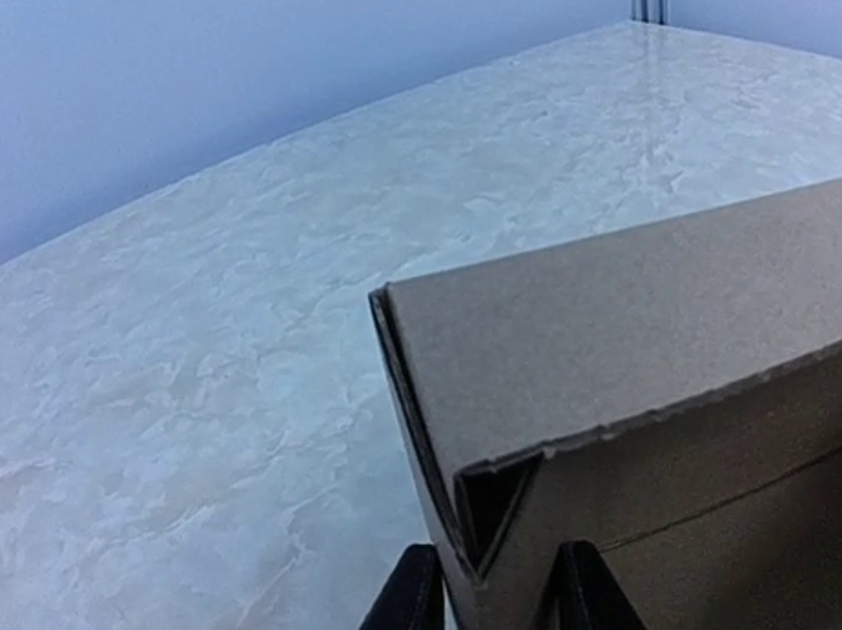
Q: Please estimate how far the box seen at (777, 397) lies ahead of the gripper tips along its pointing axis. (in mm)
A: 53 millimeters
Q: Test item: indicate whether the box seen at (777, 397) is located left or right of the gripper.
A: right
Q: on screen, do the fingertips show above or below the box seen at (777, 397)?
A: below
